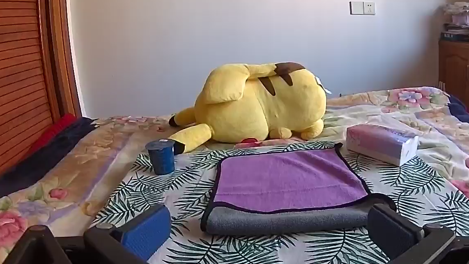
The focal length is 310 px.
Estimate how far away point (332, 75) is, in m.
1.92
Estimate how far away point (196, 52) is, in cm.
181.6
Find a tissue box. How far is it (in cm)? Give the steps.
Pixel: (381, 144)
Endpoints: (376, 159), (385, 127)
Size in the image = √((385 - 376)² + (159 - 127)²) = 33 px
Real size ≈ 7.6 cm
Distance = focal length × real size / size in the image = 310 × 7.6 / 33 = 71.4 cm
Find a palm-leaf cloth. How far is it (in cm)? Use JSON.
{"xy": [244, 255], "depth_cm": 40.1}
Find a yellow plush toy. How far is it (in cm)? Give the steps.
Pixel: (260, 105)
Endpoints: (243, 63), (250, 139)
Size in the image = √((250 - 243)² + (139 - 63)²) = 76 px
Real size ≈ 22.1 cm
Distance = focal length × real size / size in the image = 310 × 22.1 / 76 = 90.1 cm
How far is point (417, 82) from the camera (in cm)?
195.3
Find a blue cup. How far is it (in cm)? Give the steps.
Pixel: (162, 155)
Endpoints: (161, 139), (161, 175)
Size in the image = 175 - 139 = 36 px
Real size ≈ 8.1 cm
Distance = focal length × real size / size in the image = 310 × 8.1 / 36 = 69.8 cm
